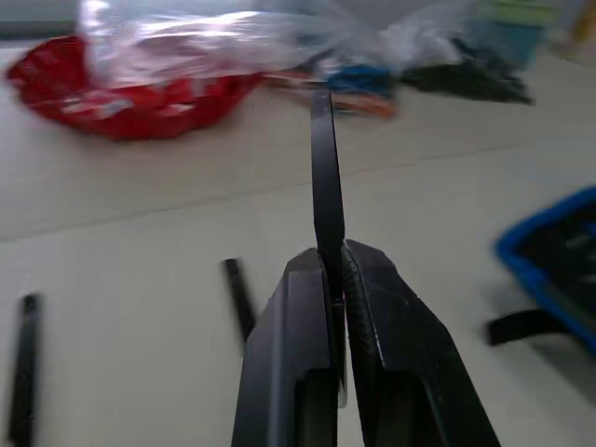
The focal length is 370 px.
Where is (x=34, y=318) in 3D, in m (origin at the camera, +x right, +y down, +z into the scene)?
(-0.131, 0.048, 0.180)

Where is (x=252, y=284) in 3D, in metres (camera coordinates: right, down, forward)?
(-0.025, 0.034, 0.206)

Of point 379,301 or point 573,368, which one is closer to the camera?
point 379,301

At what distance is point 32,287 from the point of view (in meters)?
0.193

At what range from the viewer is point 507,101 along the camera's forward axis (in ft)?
1.379

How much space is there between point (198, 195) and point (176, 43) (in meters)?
0.153

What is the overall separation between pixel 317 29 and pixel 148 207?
263mm

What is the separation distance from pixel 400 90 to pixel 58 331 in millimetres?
412

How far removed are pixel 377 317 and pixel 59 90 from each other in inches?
13.32

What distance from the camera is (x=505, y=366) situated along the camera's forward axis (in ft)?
0.584

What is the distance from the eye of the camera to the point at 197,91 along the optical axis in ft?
0.983

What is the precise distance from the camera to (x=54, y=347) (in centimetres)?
17.0

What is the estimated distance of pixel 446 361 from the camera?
0.060m

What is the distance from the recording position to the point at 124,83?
0.284 metres

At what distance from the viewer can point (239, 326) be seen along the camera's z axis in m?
0.186

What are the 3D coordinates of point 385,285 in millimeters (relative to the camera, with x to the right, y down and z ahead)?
(17, 12, 71)

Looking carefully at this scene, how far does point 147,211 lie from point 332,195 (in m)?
0.183

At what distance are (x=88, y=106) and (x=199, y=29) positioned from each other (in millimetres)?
133

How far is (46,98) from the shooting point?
28.8cm

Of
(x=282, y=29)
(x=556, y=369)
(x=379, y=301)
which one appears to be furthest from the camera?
(x=282, y=29)

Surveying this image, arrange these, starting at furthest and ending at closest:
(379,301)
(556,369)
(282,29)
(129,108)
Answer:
1. (282,29)
2. (129,108)
3. (556,369)
4. (379,301)

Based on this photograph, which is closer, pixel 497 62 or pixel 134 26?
pixel 134 26

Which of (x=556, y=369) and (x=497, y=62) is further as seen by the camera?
(x=497, y=62)
